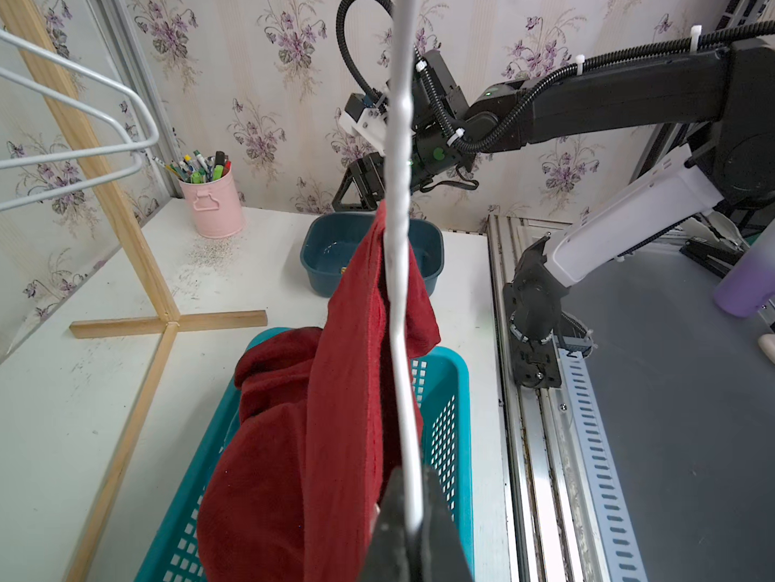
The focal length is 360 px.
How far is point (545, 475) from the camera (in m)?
0.46
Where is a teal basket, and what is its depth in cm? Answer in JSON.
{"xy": [169, 581], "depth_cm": 29.5}
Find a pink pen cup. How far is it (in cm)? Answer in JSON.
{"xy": [213, 199], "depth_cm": 66.5}
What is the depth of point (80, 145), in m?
0.38
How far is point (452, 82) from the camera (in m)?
0.43
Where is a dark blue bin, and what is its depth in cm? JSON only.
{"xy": [338, 231], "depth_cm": 70.9}
